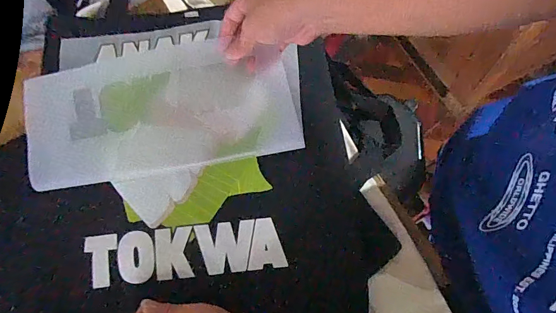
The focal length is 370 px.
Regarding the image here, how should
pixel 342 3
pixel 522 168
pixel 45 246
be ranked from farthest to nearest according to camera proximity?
pixel 45 246, pixel 342 3, pixel 522 168

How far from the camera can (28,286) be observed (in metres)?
0.397

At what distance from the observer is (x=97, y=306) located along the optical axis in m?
0.408

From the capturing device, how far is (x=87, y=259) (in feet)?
1.383

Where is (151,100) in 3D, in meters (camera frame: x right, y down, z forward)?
(-0.156, -0.070, 0.458)

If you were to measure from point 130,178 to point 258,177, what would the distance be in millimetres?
154

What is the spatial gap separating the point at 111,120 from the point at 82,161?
59 millimetres

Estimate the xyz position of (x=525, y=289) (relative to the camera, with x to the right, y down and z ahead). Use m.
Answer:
(0.165, 0.089, 0.247)

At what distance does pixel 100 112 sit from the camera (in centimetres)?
45.0

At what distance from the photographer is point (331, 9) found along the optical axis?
0.377m

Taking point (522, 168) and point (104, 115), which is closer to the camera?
point (522, 168)

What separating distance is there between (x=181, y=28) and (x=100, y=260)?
0.327 metres

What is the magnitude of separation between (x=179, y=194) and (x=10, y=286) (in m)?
0.196

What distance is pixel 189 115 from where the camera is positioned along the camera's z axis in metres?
0.459

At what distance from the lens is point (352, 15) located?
37.7 cm

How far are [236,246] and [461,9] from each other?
0.336 metres

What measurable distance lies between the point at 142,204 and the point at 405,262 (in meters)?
0.315

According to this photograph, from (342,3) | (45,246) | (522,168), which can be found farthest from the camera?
(45,246)

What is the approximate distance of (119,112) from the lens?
45.3 cm

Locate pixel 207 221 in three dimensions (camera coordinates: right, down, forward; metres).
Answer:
(-0.083, 0.077, 0.439)

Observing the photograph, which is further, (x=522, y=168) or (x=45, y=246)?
(x=45, y=246)

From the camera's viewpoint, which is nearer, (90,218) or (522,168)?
(522,168)

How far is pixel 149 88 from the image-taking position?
0.458m
